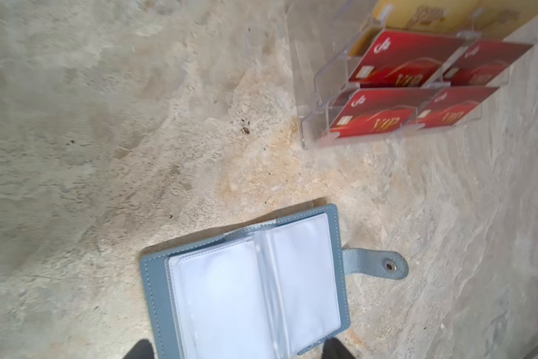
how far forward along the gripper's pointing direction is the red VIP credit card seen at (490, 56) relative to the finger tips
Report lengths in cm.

17.9 cm forward.

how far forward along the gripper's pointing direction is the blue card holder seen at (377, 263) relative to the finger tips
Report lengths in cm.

11.1 cm forward.

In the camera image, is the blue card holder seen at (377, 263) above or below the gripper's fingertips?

In the camera image, the blue card holder seen at (377, 263) is above the gripper's fingertips.

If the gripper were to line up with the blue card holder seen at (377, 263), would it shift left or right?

From what I can see, right.

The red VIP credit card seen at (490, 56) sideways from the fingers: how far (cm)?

For the red VIP credit card seen at (490, 56): 20.8 cm to the right.

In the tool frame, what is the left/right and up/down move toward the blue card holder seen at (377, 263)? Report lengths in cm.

The alignment correction needed for the blue card holder seen at (377, 263) in gripper coordinates is 11.8 cm to the right and 5.6 cm down.

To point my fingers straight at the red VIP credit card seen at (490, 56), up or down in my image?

It's up.

